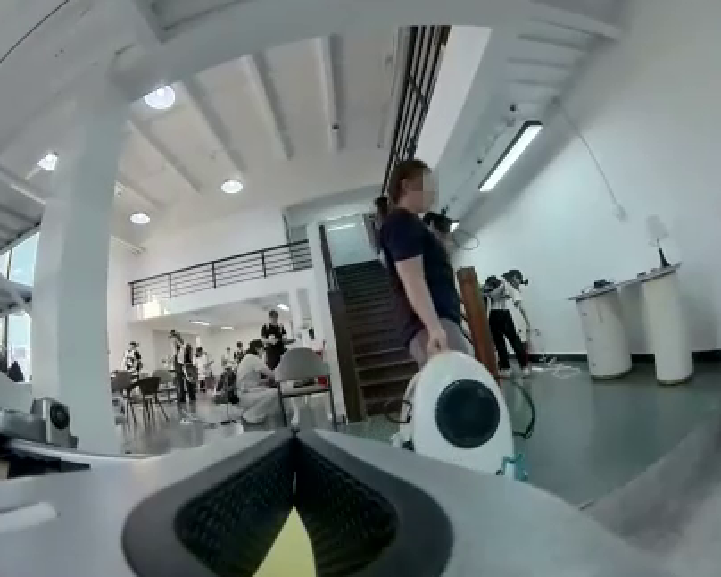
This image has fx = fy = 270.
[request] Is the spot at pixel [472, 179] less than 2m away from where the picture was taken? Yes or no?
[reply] No
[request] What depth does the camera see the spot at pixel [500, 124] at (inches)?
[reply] ~98.4in
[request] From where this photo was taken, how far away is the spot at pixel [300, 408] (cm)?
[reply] ~308.2cm
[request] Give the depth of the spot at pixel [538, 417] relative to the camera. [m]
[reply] ~1.718m
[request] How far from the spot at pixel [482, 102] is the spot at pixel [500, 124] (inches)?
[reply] ~31.4in
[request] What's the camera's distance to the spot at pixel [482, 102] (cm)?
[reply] ~189.4cm
